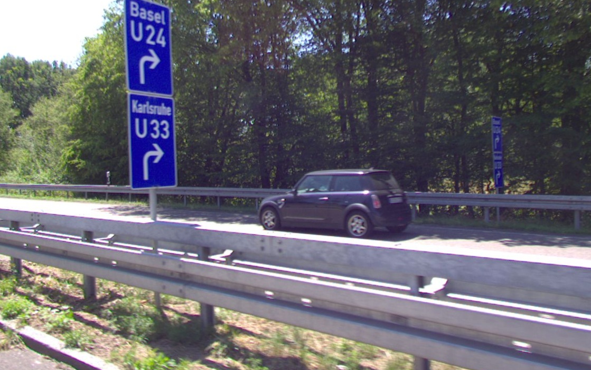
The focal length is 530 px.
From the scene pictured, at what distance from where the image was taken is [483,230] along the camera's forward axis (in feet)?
31.5

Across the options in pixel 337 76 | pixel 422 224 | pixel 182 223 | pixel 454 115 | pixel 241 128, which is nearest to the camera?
pixel 422 224

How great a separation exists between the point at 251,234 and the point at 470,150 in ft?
24.2

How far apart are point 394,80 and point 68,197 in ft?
66.8

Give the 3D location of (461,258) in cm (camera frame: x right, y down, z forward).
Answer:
(269, 115, 861)

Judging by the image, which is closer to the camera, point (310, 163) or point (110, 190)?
point (310, 163)

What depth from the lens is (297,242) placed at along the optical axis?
35.1ft

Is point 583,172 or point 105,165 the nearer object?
point 583,172

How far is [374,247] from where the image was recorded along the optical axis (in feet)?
32.5

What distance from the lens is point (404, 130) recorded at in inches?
699

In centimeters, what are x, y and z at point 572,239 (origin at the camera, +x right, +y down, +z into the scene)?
(551, 105, 1061)

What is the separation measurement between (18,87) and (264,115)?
6802 centimetres

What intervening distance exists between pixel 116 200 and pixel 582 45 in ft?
71.3

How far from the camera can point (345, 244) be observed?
406 inches

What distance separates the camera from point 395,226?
1005cm

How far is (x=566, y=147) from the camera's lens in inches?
609

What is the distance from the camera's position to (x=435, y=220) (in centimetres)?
965

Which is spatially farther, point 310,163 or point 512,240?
point 310,163

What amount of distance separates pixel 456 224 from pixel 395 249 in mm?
1160

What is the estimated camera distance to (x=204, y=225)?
14623 mm

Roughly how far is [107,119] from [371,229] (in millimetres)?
23049

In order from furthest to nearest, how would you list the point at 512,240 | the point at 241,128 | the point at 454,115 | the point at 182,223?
the point at 241,128 → the point at 454,115 → the point at 182,223 → the point at 512,240

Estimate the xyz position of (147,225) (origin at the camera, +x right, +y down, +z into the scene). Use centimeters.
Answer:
(-412, 110, 1469)
